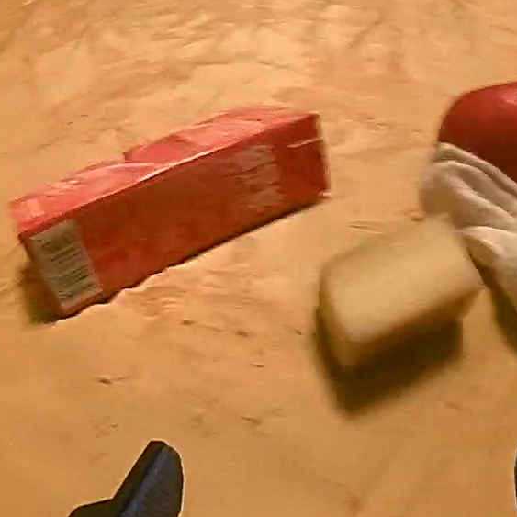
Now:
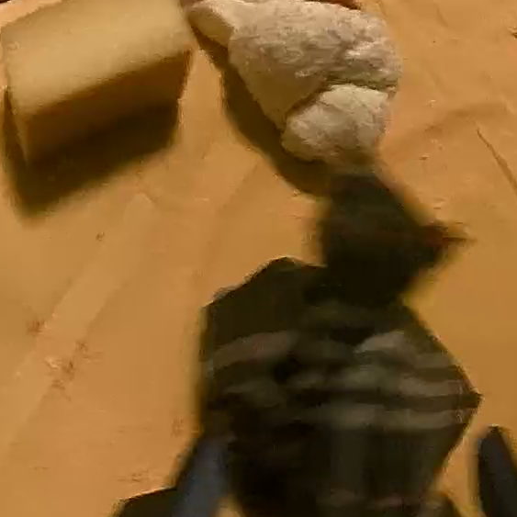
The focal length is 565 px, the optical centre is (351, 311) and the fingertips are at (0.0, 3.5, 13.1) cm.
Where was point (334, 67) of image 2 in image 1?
out of view
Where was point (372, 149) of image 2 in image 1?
out of view
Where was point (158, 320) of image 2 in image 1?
[455, 500]
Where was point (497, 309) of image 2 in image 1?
out of view
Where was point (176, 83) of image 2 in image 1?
[461, 307]
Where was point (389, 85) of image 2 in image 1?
out of view
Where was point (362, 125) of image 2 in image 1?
out of view
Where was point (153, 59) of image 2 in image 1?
[452, 296]
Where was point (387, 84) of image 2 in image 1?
out of view
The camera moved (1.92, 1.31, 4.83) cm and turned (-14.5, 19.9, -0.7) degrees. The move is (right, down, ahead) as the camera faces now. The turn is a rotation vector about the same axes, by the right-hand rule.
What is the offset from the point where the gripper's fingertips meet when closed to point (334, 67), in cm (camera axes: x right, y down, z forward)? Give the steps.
Same point in image 1: out of view, so can't triangulate
Depth by eye: about 14.8 cm
Right of the camera: about -0.5 cm
Down from the camera: about -6.8 cm
Offset = (right, down, depth) - fingertips = (-0.5, -6.8, 14.8) - (0.0, 3.5, 13.1) = (-0.5, -10.3, 1.7) cm
Would the fingertips close on that exact spot? no
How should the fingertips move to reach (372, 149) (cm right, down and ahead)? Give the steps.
Same point in image 1: out of view, so can't triangulate
Depth by eye: about 16.2 cm
Right of the camera: about 0.6 cm
Down from the camera: about -4.8 cm
Offset = (right, down, depth) - fingertips = (0.6, -4.8, 16.2) - (0.0, 3.5, 13.1) = (0.6, -8.3, 3.1) cm
Would the fingertips close on that exact spot? no
